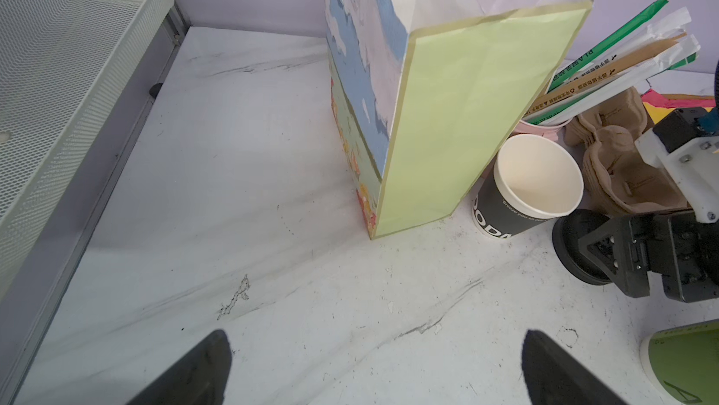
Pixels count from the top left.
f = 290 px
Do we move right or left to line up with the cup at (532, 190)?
right
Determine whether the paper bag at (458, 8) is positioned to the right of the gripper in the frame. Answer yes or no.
yes
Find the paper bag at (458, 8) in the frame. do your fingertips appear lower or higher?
lower
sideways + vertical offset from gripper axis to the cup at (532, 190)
18 cm to the right, 7 cm down
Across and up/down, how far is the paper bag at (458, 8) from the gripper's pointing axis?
8 cm to the right, 10 cm up
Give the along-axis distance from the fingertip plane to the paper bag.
roughly 24 cm
